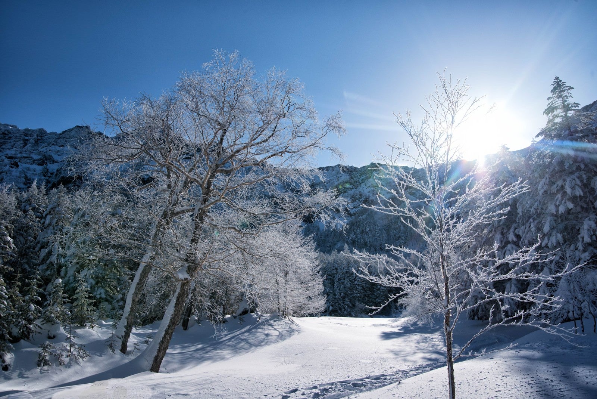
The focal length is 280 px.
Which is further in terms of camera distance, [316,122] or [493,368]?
[316,122]

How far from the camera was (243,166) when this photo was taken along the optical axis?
7.29 meters

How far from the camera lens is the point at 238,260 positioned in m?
6.90

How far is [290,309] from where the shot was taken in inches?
319

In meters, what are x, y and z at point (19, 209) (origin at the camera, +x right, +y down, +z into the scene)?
(-30.27, 1.07, 30.86)

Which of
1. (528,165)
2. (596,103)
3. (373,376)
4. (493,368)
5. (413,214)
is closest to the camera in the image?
(413,214)

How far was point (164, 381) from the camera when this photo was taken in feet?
17.1

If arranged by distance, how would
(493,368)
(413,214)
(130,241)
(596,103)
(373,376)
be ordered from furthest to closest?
(596,103) > (373,376) > (130,241) > (493,368) > (413,214)

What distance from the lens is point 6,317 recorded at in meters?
6.64

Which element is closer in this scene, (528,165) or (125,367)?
(125,367)

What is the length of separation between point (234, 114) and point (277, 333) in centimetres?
1131

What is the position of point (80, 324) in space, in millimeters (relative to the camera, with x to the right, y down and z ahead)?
(-6924, 3957, 9031)

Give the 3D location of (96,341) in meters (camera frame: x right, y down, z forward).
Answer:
(-5.59, 3.92, 7.86)

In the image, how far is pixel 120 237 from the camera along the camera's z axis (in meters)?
6.50

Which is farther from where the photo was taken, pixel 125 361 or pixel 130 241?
pixel 125 361

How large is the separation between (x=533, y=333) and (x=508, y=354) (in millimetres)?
4943

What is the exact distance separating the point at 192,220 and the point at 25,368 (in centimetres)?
477

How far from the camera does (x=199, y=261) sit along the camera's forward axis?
602cm

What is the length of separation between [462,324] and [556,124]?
443 inches

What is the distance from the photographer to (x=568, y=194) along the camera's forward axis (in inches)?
453

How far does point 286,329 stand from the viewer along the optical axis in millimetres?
14672

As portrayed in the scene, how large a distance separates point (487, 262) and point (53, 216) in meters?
27.9

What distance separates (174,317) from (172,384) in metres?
1.61
